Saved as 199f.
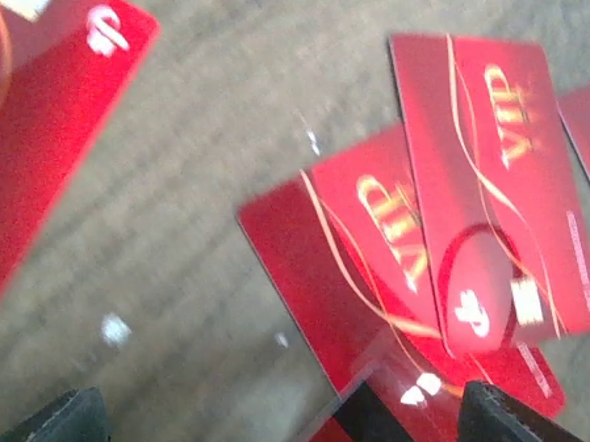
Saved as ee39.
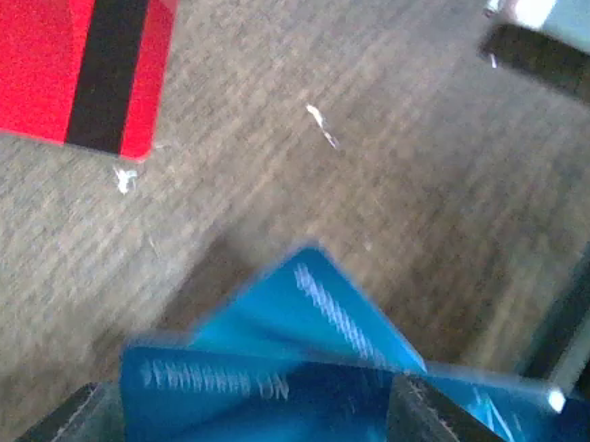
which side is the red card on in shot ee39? Left.
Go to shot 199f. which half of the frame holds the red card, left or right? Right.
